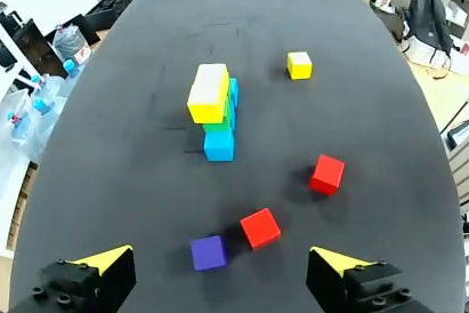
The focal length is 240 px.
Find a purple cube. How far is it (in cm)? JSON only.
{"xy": [207, 249], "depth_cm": 22.1}
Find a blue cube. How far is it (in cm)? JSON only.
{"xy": [217, 141], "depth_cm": 27.3}
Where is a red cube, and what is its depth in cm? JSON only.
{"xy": [326, 177], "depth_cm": 23.5}
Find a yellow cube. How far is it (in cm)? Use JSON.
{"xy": [210, 89], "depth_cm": 23.4}
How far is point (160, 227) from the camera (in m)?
0.27
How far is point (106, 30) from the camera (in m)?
2.06
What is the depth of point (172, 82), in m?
0.38
